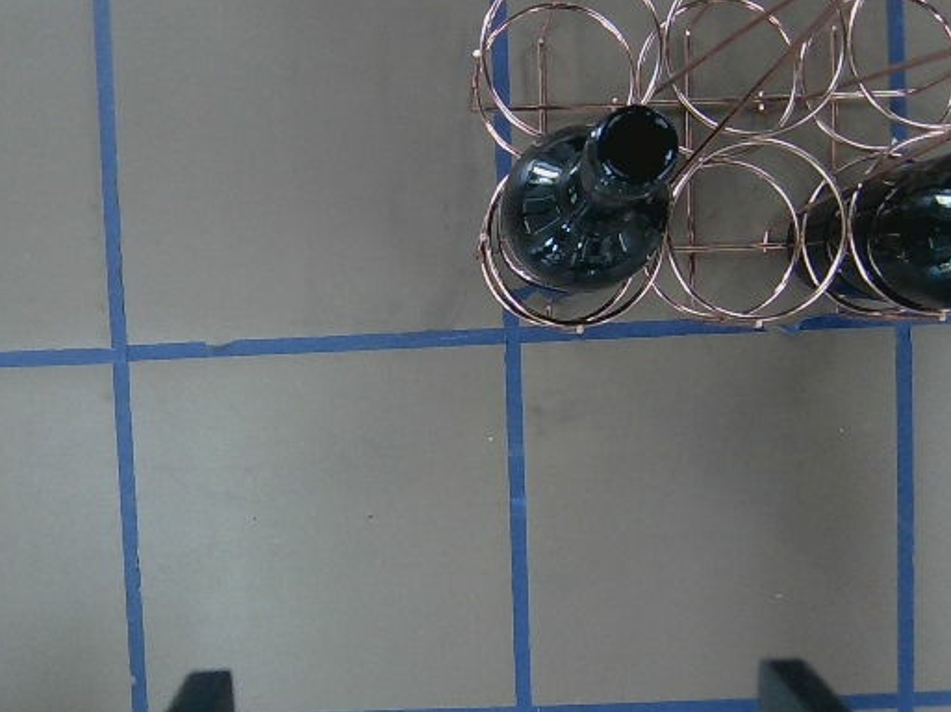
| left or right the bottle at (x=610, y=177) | Right. |
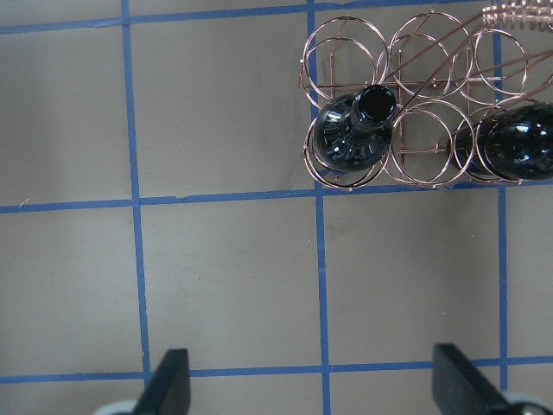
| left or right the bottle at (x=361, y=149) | Right. |
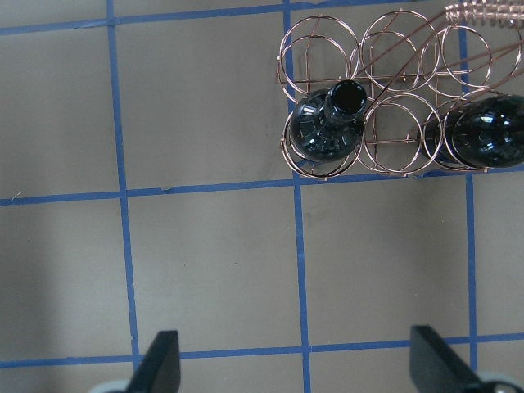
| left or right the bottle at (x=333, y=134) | Right. |
